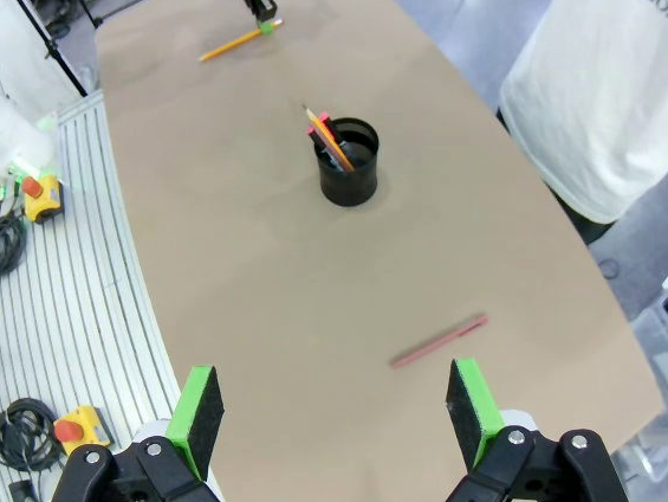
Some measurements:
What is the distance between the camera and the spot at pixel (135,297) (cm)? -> 71.8
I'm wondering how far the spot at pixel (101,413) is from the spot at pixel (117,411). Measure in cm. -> 3.7
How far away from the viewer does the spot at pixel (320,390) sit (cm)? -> 51.9
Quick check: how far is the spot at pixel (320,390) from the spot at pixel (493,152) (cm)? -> 43.0
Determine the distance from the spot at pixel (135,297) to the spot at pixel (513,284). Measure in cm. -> 62.7
